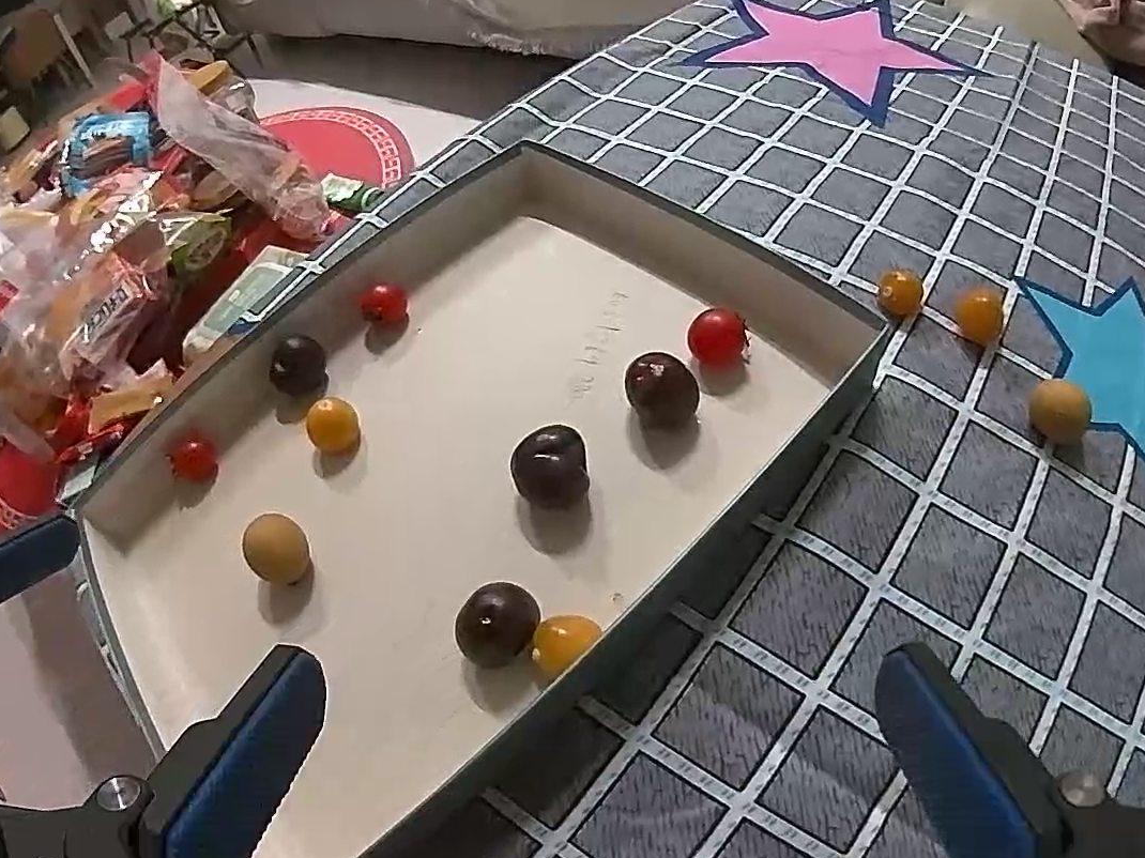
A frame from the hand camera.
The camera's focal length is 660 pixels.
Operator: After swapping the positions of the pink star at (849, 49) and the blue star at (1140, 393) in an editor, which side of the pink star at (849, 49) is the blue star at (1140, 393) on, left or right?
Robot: left
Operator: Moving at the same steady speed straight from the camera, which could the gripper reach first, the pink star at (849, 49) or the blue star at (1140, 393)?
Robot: the blue star
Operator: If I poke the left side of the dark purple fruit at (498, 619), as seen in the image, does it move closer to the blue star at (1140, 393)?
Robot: yes
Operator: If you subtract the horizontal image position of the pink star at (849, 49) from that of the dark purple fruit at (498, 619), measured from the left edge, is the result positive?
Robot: no
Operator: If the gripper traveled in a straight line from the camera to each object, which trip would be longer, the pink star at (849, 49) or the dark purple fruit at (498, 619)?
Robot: the pink star
